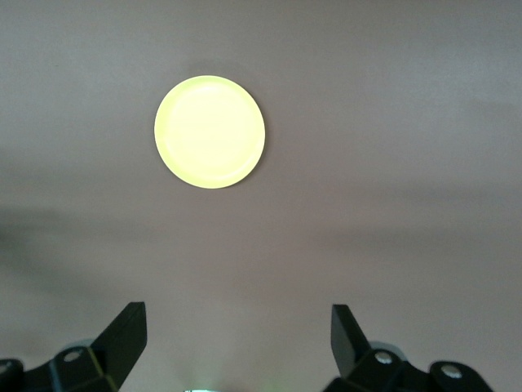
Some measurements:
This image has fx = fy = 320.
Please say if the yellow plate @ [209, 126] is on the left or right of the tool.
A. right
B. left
B
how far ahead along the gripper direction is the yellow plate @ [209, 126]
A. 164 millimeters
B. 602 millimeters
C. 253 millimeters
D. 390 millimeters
D
